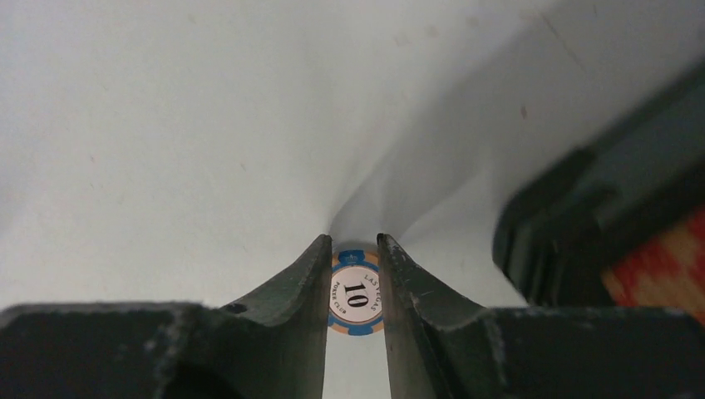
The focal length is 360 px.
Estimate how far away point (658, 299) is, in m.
0.09
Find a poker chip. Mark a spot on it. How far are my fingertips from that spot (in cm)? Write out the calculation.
Where the fingertips would meet: pixel (354, 242), depth: about 14.9 cm
Poker chip: pixel (356, 295), depth: about 15.1 cm
Ahead = object depth - fingertip depth = 15.1 - 14.9 = 0.2 cm
Right of the fingertips: about 0.1 cm
Down from the fingertips: about 2.3 cm
Distance = sqrt(ahead^2 + right^2 + down^2) = sqrt(0.2^2 + 0.1^2 + 2.3^2) = 2.3 cm
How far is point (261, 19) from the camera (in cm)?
13.1
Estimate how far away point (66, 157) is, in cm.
14.6
